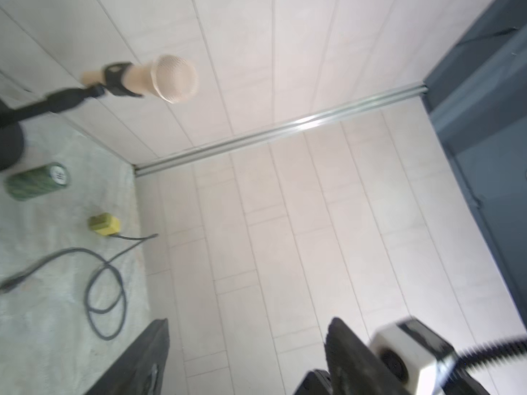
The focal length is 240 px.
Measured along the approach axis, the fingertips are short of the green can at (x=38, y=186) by 9.7 inches.
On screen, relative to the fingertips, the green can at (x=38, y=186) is higher.
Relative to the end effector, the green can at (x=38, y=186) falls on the left.
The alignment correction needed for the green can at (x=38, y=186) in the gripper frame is 11.7 inches left and 2.5 inches down.
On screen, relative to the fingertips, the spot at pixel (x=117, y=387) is lower.
